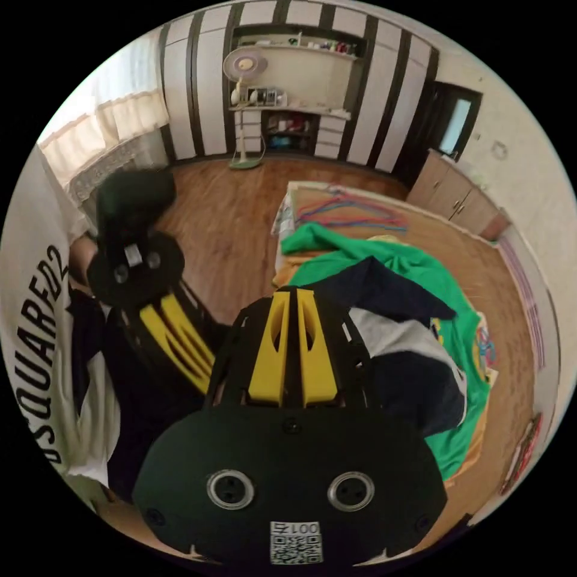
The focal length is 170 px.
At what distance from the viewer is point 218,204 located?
55.74 inches

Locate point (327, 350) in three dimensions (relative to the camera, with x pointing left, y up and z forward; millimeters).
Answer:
(-17, -26, 75)

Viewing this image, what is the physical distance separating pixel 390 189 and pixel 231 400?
9.455 feet

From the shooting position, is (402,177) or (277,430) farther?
(402,177)

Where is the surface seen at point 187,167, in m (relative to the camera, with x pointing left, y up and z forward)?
(1.607, 1.968, 1.879)

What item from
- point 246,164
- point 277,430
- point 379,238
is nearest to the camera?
point 277,430

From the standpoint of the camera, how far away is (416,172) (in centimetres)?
163.6

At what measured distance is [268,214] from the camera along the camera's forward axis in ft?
4.50

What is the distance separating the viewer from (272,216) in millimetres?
1338

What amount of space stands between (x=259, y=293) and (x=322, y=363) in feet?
3.26

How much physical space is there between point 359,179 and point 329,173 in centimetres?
44.7

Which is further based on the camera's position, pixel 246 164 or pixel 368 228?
pixel 246 164

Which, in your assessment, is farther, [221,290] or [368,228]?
[221,290]

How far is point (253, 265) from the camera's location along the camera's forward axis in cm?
112.5

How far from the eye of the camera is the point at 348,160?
201.0cm

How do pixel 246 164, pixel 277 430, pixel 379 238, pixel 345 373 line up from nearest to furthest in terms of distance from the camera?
pixel 277 430, pixel 345 373, pixel 379 238, pixel 246 164

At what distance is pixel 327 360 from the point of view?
0.231 ft

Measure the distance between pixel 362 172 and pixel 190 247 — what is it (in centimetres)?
260.6

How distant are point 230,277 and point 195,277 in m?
0.26

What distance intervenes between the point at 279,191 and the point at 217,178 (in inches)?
33.60

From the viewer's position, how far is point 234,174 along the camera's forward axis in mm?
1722

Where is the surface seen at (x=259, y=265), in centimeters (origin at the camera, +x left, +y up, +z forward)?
(21.2, 19.6, 112.8)

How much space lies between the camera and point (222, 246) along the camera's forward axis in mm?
1180
